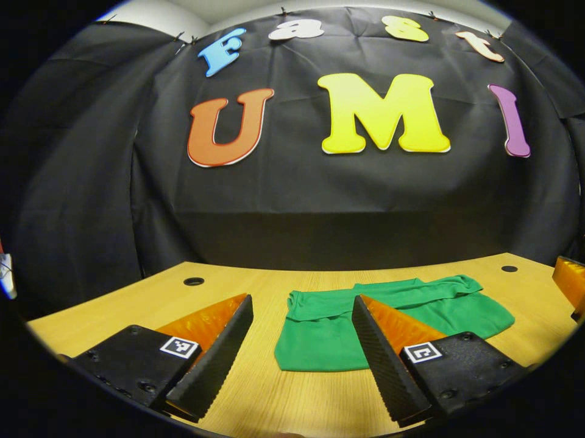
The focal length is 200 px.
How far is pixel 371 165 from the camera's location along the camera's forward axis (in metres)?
0.401

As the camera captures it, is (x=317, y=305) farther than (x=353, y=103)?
No

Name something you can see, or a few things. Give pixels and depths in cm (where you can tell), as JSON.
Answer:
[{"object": "wooden table", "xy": [122, 310]}, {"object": "green shirt", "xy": [323, 341], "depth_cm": 21.1}, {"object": "black cloth wall", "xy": [311, 201], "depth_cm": 43.2}]

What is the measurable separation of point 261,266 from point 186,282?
0.202 metres

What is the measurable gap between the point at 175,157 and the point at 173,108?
0.790 ft

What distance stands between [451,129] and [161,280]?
2.919 feet

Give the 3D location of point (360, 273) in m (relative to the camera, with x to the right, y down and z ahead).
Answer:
(0.160, 0.148, 0.428)

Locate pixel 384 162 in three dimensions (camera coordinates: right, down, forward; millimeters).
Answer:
(207, -148, 392)

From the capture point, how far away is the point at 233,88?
0.476 metres

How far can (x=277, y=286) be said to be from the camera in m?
0.403

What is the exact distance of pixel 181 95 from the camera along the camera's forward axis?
19.36 inches

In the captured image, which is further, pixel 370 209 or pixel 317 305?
pixel 370 209

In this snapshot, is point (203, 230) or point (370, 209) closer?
point (370, 209)

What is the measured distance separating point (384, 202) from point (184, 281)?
52.5 centimetres

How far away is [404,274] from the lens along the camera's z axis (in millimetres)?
396

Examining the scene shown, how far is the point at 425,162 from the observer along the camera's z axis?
364mm

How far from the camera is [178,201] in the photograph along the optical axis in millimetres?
491

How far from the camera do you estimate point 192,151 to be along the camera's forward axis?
486 millimetres
